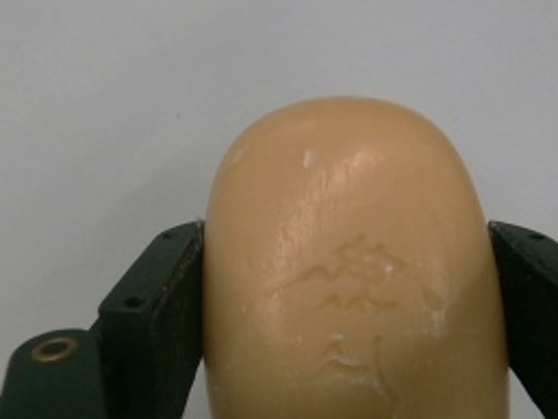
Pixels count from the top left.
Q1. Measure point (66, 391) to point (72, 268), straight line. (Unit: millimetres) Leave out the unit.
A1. 108

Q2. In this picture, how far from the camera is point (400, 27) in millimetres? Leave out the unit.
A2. 193

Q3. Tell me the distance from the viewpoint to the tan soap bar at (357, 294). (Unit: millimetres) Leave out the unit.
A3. 75

